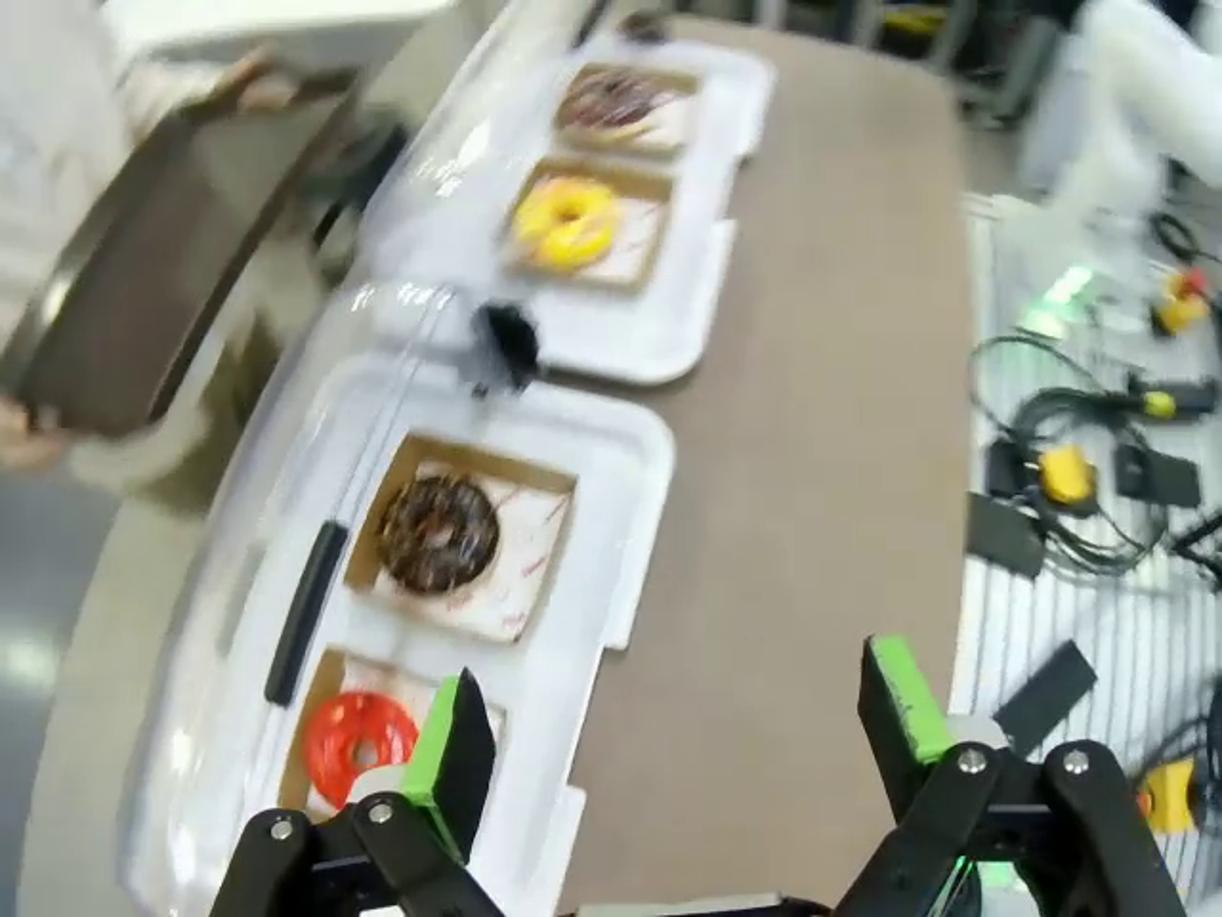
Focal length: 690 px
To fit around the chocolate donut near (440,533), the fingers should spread 3.5 inches.
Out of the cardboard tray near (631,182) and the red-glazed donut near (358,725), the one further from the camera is the cardboard tray.
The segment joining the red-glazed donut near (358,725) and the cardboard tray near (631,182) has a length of 20.7 inches.
